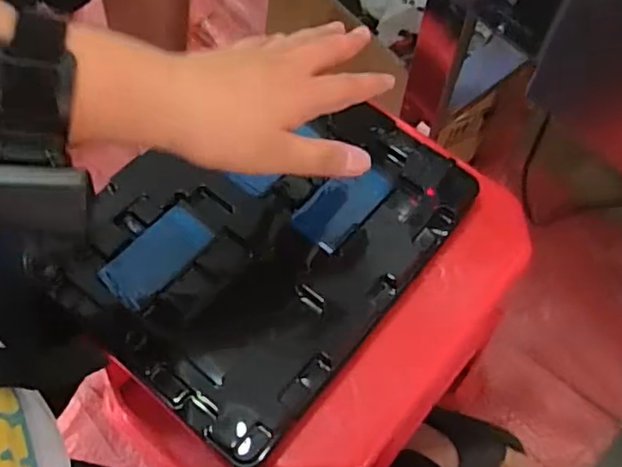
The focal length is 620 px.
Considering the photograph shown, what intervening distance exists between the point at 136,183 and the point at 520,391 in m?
0.671

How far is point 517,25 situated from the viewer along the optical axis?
43.7cm

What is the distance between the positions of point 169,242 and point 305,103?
16.5 cm

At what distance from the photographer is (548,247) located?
100.5 centimetres

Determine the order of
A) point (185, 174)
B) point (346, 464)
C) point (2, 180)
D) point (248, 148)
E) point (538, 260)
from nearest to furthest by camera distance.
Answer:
point (2, 180), point (248, 148), point (346, 464), point (185, 174), point (538, 260)

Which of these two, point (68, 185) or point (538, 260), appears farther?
point (538, 260)

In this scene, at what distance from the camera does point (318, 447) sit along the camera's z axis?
42.3cm

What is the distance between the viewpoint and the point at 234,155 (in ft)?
1.067

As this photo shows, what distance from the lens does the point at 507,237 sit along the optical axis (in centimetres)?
48.6

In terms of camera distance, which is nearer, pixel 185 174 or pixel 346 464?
pixel 346 464

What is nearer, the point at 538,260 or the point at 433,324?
the point at 433,324

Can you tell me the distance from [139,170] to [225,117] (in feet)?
0.572

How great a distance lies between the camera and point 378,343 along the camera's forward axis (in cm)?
45.5

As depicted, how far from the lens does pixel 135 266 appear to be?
0.440 metres

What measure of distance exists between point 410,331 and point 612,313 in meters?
0.635

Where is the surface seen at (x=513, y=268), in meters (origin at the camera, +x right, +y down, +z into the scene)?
(0.153, 0.026, 0.472)

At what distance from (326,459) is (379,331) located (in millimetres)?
97

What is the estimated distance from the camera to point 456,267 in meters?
0.479

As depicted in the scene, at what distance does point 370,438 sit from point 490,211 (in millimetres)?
205

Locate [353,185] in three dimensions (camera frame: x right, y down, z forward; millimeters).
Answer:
(32, -36, 473)

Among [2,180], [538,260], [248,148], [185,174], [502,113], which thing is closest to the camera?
[2,180]

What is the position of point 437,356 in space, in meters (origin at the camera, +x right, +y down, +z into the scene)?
(0.091, 0.088, 0.447)

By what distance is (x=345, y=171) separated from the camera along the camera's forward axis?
13.86 inches
